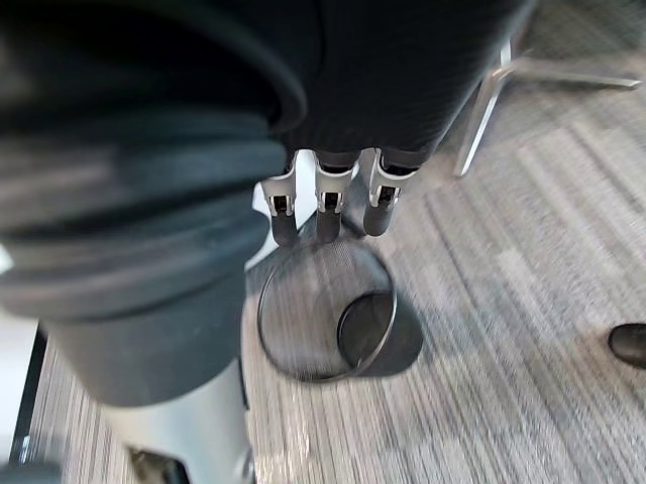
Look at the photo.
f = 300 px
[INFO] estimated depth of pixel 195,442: 6 cm
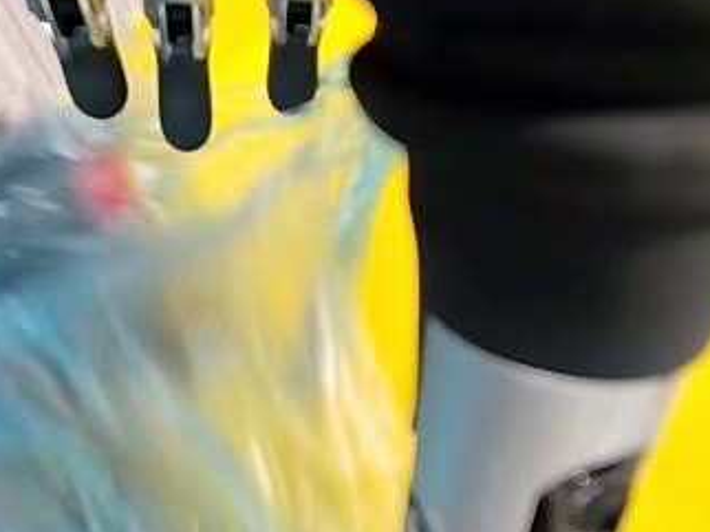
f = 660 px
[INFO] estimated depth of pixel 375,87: 6 cm
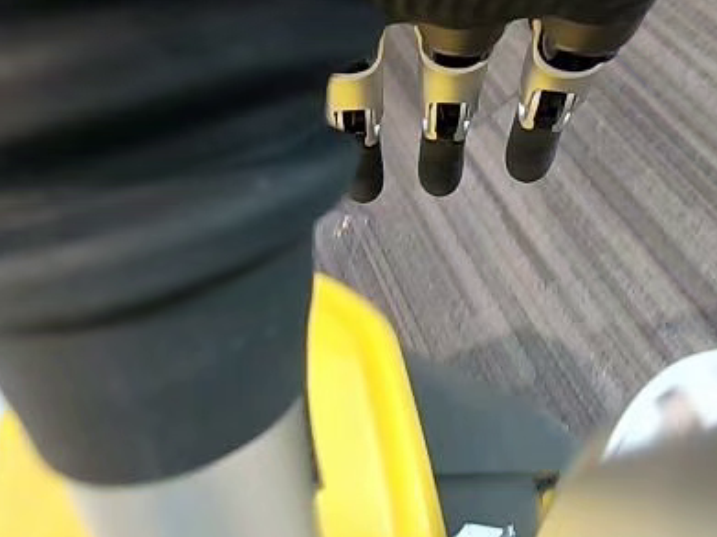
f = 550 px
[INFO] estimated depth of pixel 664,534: 12 cm
